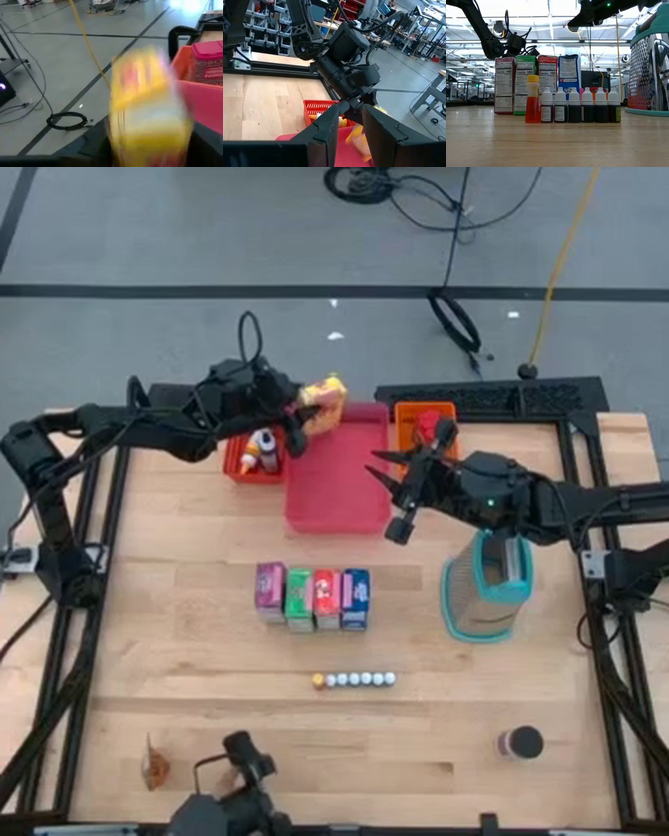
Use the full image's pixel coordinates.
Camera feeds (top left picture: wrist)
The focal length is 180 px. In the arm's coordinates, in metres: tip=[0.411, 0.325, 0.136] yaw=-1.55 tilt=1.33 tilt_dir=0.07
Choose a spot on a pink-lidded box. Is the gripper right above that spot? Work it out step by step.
Pink-lidded box: at (217, 60)
Where the gripper would land: (143, 117)
Offset right in the image ≈ 0.110 m
Offset up in the image ≈ 0.150 m
Image right, in the arm's axes = (cos(yaw), sin(yaw)) = (cos(-1.55), sin(-1.55)) = (0.021, -1.000)
Image up, in the arm's axes = (-sin(yaw), cos(yaw)) = (1.000, 0.021)
Move = offset right × image right + offset up × image up = 0.110 × (0.021, -1.000) + 0.150 × (1.000, 0.021) = (0.152, -0.107) m
Target = tip + move = (0.411, 0.325) + (0.152, -0.107) = (0.563, 0.218) m
Distance to move = √(0.152² + (-0.107)²) = 0.186 m
Lined up (within 0.02 m)? 0.186 ≥ 0.02, so no
